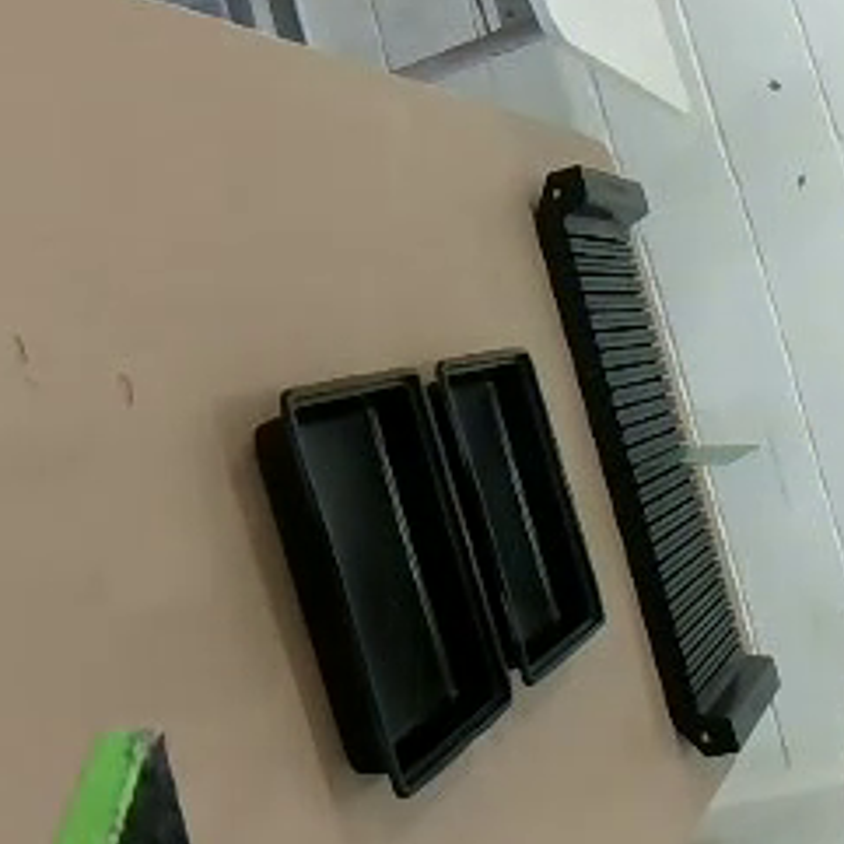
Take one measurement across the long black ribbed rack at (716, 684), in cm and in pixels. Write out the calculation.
Real size ≈ 48.0 cm
Edge pixels: (579, 170), (738, 751)
Size in the image = √((738 − 579)² + (751 − 170)²) = 602 px
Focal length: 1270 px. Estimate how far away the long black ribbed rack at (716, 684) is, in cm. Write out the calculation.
Distance = focal length × real size / size in the image = 1270 × 48.0 / 602 = 101.3 cm
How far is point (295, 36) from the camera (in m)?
2.489
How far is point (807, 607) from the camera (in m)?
2.094
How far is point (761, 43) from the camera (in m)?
2.085
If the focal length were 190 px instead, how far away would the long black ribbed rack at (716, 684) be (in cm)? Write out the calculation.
Distance = focal length × real size / size in the image = 190 × 48.0 / 602 = 15.1 cm
